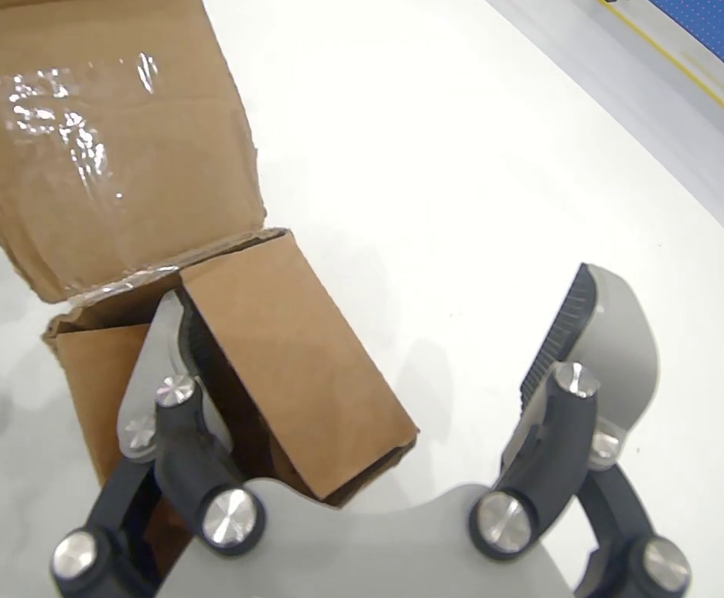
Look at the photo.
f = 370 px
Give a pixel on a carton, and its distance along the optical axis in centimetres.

(290,373), 10.3 centimetres

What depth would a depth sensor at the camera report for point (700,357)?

26.4 centimetres

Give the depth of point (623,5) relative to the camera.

218.4 centimetres

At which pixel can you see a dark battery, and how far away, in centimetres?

This photo doesn't show any dark battery.

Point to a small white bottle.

I don't see any small white bottle in this image.

